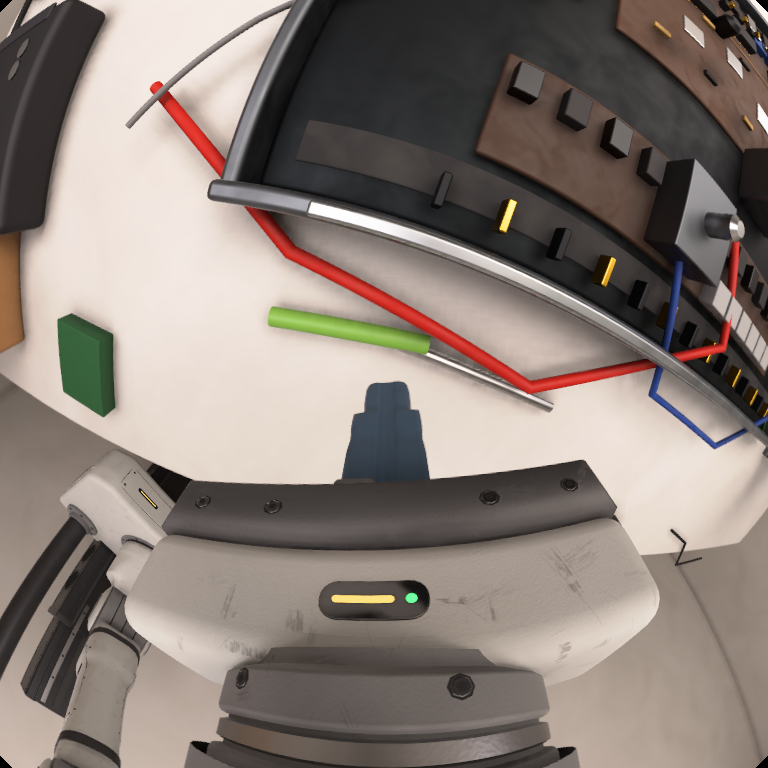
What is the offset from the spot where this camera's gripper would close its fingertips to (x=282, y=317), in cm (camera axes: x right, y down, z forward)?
(-9.5, -6.9, 11.7)

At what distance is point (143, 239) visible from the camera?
0.851ft

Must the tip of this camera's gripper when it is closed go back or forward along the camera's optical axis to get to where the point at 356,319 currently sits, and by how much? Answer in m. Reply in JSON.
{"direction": "forward", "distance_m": 0.137}

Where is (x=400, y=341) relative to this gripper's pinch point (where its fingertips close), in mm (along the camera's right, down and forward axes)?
(13, -46, 125)

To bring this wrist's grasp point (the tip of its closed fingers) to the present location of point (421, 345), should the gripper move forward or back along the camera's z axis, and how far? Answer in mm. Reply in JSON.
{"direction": "forward", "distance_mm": 127}

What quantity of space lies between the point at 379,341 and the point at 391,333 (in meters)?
0.013

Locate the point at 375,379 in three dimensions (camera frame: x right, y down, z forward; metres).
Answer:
(-0.009, -0.005, 0.328)

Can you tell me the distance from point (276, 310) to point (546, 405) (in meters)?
0.295

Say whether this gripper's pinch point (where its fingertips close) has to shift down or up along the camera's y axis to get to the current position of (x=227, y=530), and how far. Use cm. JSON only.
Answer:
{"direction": "down", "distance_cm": 2.6}

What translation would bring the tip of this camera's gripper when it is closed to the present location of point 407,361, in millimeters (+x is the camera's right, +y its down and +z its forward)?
(21, -30, 155)

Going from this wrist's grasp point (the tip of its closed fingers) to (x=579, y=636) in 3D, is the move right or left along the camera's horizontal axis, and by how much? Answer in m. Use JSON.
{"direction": "right", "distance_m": 0.030}

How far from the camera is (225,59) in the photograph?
17.6 centimetres

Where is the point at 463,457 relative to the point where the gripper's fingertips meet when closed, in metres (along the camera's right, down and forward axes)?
(0.092, 0.080, 0.206)

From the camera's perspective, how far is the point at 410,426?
120 millimetres

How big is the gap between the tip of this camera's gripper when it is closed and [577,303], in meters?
0.165

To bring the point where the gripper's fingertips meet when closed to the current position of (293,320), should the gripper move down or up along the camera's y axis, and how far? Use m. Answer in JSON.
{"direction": "up", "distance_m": 0.066}

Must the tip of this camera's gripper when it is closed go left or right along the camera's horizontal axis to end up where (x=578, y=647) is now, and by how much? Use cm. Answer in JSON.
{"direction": "right", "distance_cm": 3.0}

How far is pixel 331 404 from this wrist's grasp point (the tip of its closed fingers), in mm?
188

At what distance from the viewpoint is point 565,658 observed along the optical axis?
3.4 cm
